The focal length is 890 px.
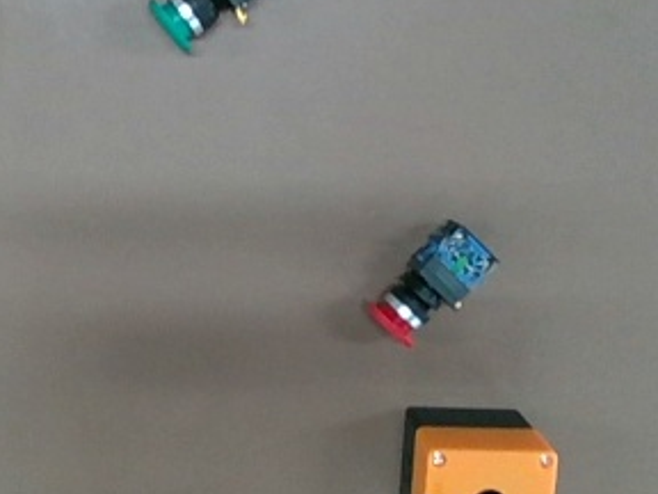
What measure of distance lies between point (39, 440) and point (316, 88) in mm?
292

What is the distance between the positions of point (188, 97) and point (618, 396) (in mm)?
341

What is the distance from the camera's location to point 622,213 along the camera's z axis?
58.6 cm

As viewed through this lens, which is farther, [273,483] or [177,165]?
[273,483]

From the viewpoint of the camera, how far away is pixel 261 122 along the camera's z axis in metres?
0.543

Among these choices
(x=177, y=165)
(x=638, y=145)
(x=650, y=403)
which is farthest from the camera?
(x=650, y=403)

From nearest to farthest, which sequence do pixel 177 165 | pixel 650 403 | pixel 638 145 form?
pixel 177 165 < pixel 638 145 < pixel 650 403

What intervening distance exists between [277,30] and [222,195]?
0.107 metres

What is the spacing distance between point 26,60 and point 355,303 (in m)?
0.257

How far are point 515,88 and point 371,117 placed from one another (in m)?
0.090

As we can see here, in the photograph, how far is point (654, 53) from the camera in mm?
565

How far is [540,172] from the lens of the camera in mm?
573

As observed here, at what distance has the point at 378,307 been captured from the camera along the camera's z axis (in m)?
0.559

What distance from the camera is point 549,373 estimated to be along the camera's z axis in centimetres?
60.5

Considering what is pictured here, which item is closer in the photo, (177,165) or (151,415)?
(177,165)

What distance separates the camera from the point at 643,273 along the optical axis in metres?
0.597

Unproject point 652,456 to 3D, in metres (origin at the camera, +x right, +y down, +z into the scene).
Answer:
(0.210, 0.137, 0.627)

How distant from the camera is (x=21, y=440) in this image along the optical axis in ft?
1.873

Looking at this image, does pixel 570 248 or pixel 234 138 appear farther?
pixel 570 248

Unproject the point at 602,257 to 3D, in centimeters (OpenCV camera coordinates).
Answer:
(17.0, 0.5, 59.1)

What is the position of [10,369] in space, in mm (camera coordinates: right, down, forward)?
(-208, 80, 559)

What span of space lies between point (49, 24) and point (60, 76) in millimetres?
32

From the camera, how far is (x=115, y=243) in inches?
21.60
